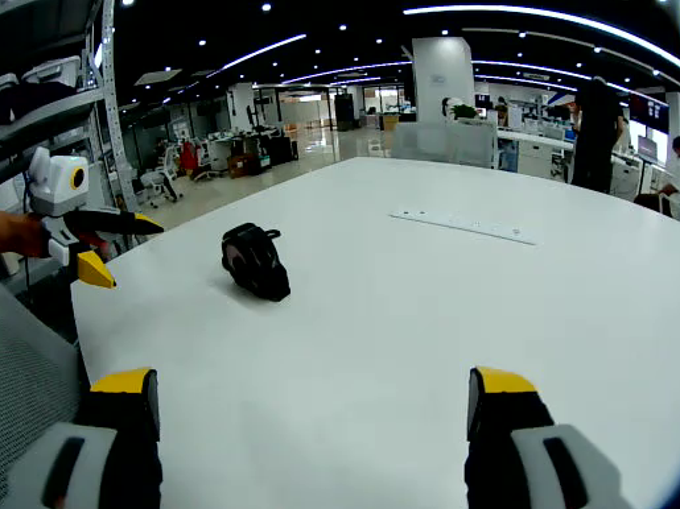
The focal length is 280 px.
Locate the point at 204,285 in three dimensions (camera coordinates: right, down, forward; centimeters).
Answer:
(-20.1, 4.8, 38.0)

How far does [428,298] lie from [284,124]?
603.1 centimetres

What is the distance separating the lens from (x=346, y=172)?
3.064ft

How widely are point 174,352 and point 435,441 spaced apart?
274 millimetres

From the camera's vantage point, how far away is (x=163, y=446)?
159 mm

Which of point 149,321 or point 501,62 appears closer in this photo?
point 149,321

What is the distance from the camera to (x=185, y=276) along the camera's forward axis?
40.2 centimetres

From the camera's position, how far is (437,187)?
0.712 m

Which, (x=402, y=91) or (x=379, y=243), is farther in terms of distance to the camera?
(x=402, y=91)

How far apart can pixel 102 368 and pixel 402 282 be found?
398mm

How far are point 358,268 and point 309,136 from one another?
567.2 cm

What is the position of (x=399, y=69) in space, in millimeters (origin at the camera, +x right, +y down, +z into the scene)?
(1474, -4259, 5351)

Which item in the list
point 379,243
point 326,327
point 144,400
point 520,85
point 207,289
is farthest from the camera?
point 520,85

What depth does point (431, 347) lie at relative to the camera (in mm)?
258

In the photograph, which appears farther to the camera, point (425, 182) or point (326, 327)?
point (425, 182)

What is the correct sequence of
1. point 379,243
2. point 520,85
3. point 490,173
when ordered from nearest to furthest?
1. point 379,243
2. point 490,173
3. point 520,85

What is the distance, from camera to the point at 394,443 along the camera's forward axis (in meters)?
0.175

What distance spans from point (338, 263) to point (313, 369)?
19.4 cm

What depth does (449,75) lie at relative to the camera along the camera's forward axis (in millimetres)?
4587

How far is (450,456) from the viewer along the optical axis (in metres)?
0.156

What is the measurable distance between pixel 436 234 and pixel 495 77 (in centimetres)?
702.9

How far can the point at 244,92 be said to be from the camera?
5.273 m

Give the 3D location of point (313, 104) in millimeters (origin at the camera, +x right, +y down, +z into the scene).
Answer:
(-533, -3288, 5496)
